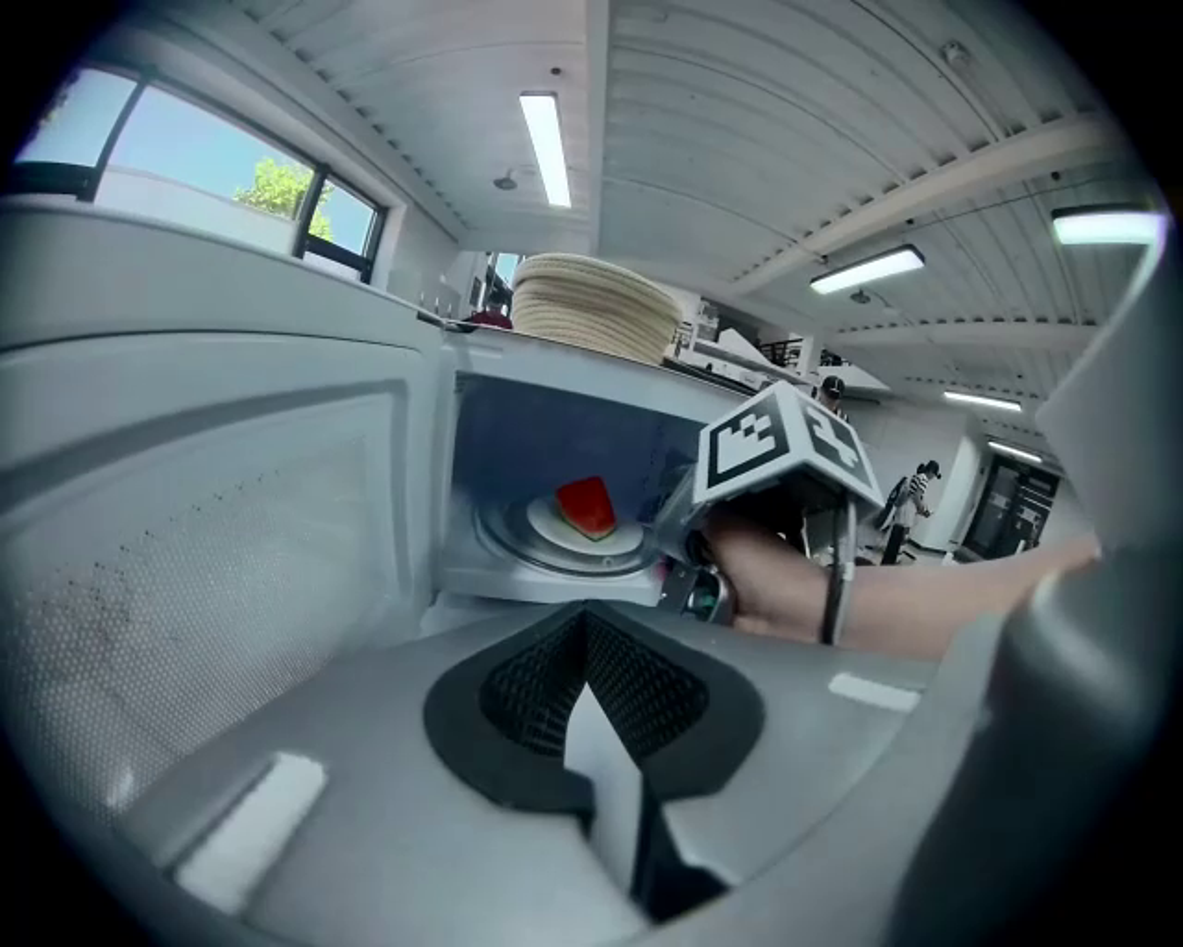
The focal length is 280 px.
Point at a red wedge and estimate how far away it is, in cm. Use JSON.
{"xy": [586, 504], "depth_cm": 34.9}
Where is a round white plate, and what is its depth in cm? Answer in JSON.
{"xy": [618, 542], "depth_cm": 33.7}
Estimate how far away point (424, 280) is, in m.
2.217
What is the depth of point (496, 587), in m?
0.255
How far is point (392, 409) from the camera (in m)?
0.135
